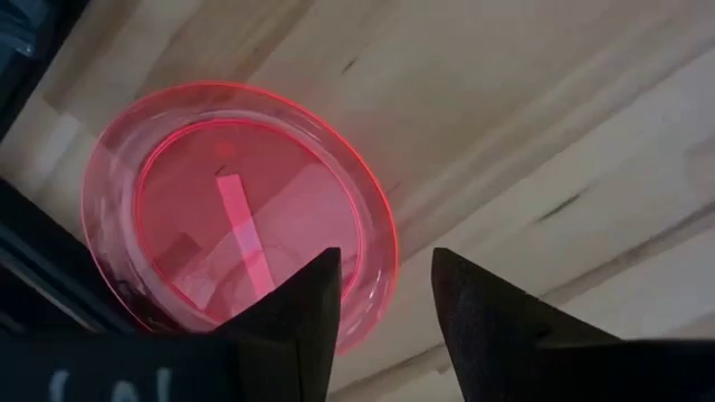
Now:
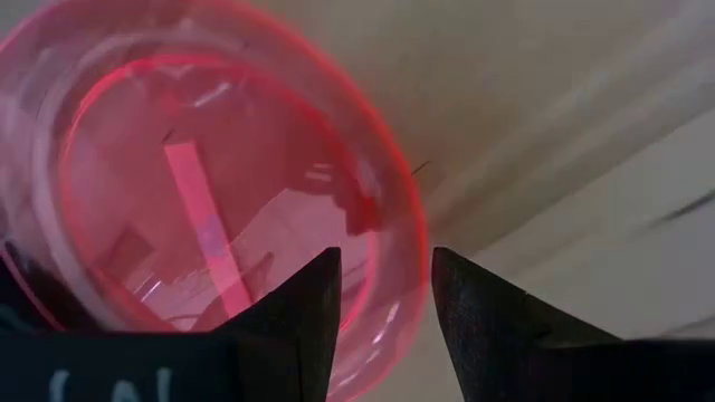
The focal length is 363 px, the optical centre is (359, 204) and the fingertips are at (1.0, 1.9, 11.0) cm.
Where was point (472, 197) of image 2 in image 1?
[430, 202]
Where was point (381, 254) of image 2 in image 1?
[369, 244]
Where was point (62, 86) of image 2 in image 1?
[145, 142]
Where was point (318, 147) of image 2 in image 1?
[328, 179]
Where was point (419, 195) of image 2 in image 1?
[392, 208]
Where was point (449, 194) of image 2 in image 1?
[413, 204]
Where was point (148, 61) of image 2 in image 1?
[205, 123]
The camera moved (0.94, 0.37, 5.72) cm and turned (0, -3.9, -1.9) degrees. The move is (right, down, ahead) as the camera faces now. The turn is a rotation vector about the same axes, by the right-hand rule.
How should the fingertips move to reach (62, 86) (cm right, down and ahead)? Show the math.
Same point in image 1: (145, 142)
Lens distortion: small
Corrected for the turn = (145, 142) rotated by (0, 3.9, 1.9) degrees = (179, 138)
Shift in x = 179 - 62 = 117 px
Pixels from centre = 179 - 359 = -180 px
Depth = (focal length * move right - pixels from centre * move ahead) / shift = (363 * 0.94 - (-180) * 5.72) / 117 = (341.22 - (-1029.6)) / 117 = 1370.82 / 117 = 11.7 cm
Right of the camera ≈ -9.7 cm
Down from the camera ≈ -3.9 cm
From the fingertips = (right, down, depth) - fingertips = (-9.7, -3.9, 11.7) - (1.0, 1.9, 11.0) = (-10.7, -5.8, 0.7) cm
Is that point where the fingertips would close? no
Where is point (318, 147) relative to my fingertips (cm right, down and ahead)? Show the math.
Same point in image 1: (328, 179)
Lens distortion: small
Corrected for the turn = (328, 179) rotated by (0, 3.9, 1.9) degrees = (354, 178)
Shift in x = 354 - 318 = 36 px
Pixels from centre = 354 - 359 = -5 px
Depth = (focal length * move right - pixels from centre * move ahead) / shift = (363 * 0.94 - (-5) * 5.72) / 36 = (341.22 - (-28.6)) / 36 = 369.82 / 36 = 10.3 cm
Right of the camera = (x - centre x) * depth / focal length = (318 - 359) * 10.3 / 363 = -1.2 cm
Down from the camera = (y - centre y) * depth / focal length = (147 - 204) * 10.3 / 363 = -1.6 cm
From the fingertips = (right, down, depth) - fingertips = (-1.2, -1.6, 10.3) - (1.0, 1.9, 11.0) = (-2.2, -3.5, -0.7) cm
Is that point where the fingertips would close? no
